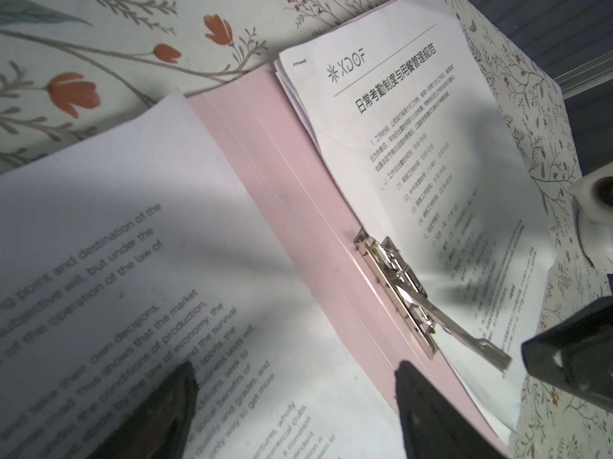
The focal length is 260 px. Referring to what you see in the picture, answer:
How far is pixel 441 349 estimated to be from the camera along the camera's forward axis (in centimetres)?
17.7

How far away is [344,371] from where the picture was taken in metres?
0.134

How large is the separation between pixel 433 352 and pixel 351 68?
186 millimetres

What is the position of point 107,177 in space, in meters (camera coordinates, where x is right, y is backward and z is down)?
(-0.073, -0.091, -0.018)

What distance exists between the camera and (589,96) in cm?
58.7

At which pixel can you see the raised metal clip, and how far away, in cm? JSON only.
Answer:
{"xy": [396, 285], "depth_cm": 16.4}

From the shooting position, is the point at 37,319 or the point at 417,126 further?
the point at 417,126

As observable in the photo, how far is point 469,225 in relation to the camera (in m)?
0.222

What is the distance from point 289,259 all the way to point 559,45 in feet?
2.294

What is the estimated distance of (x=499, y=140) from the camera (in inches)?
12.07

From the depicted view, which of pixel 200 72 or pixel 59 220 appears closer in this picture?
pixel 59 220

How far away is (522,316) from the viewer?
0.245 m

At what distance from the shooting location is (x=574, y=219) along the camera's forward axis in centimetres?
44.9

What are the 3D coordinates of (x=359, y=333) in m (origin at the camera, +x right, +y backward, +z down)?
(0.029, -0.144, 0.053)

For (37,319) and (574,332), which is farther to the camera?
(574,332)

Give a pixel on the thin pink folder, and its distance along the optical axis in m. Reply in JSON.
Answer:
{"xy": [264, 159], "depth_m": 0.128}

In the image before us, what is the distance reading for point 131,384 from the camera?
0.282ft

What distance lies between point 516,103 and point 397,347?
1.346 feet

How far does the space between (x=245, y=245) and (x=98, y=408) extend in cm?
7.1
